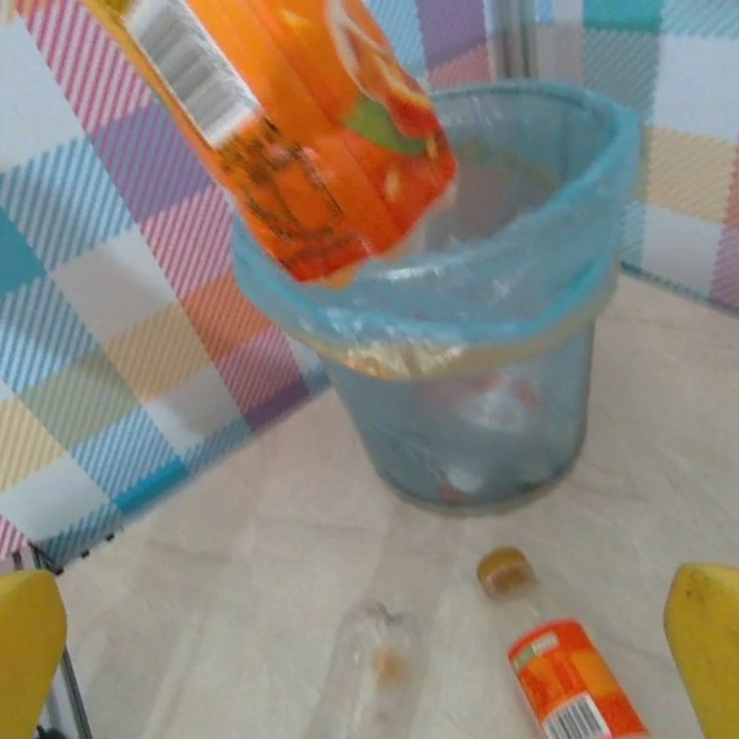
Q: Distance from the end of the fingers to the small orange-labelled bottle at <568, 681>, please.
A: 13.3 inches
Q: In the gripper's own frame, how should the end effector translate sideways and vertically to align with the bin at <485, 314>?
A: 2.9 inches right; 2.0 inches down
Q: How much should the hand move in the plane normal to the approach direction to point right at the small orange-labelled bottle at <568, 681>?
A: 5.1 inches right; 10.1 inches down
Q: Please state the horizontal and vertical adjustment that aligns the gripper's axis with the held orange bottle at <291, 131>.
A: 0.6 inches left; 2.4 inches up
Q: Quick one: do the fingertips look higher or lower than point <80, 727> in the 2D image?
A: higher
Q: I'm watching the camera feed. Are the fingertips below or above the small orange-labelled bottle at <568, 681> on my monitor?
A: above
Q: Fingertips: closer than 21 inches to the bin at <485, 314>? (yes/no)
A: yes
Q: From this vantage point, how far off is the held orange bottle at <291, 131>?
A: 5.6 inches
